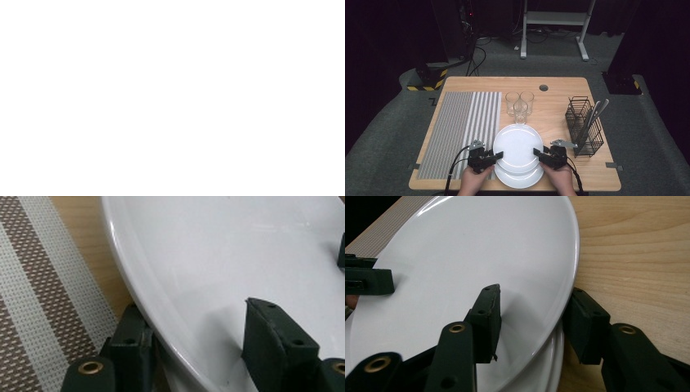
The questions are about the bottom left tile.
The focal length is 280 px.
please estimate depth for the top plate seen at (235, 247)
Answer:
5.7 inches
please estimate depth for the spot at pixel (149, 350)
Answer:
3.1 inches
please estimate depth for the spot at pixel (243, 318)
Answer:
4.6 inches
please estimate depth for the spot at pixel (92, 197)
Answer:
6.1 inches
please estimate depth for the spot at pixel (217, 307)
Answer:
4.3 inches
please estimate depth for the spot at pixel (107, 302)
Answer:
4.8 inches
